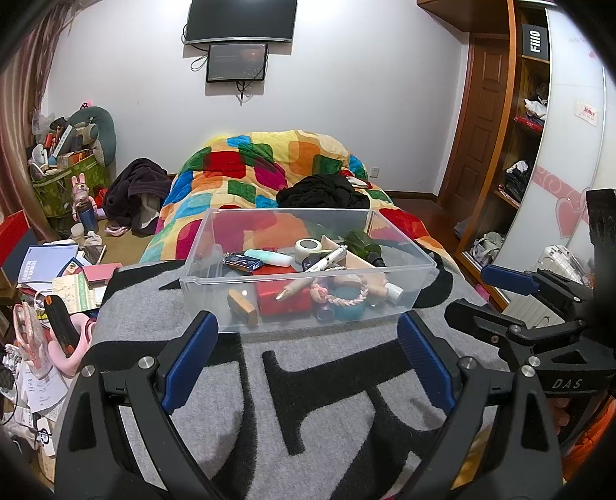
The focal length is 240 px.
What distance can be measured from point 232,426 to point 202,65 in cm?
182.0

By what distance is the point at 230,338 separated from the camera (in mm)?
213

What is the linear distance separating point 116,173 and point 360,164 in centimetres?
179.3

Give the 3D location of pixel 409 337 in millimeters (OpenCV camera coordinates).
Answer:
(46, 40, 94)

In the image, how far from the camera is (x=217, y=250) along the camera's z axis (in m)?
0.321

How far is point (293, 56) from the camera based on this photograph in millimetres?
1260

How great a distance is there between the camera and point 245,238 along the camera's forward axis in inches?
13.18

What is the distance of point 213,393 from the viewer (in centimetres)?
15.8

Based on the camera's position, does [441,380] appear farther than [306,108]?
No

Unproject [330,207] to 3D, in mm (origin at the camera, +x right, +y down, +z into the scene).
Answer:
(72, -131, 749)

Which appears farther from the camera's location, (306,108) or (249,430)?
(306,108)

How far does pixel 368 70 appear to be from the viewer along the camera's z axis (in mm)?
1426

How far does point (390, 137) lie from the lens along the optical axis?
1851mm

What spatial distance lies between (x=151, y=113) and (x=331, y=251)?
172.8 centimetres

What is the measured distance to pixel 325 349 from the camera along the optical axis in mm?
215

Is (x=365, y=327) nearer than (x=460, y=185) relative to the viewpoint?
Yes

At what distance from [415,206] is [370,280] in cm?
224.2
